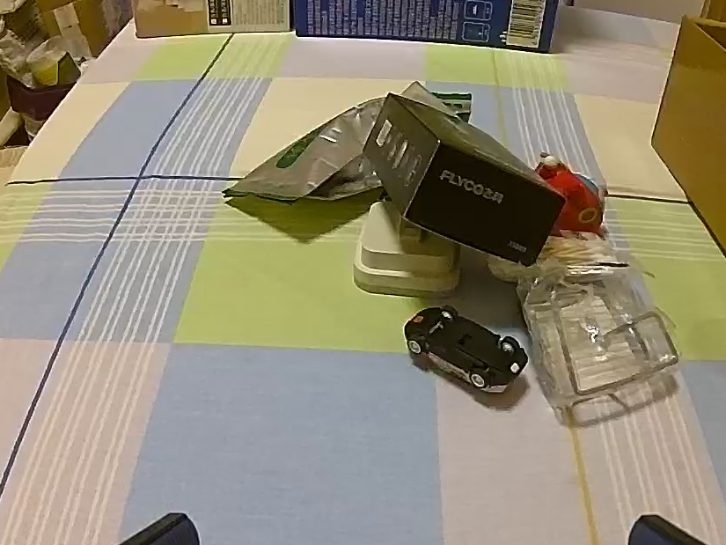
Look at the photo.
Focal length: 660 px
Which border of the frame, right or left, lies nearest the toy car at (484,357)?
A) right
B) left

A) right

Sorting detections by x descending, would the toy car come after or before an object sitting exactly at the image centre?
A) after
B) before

B) before

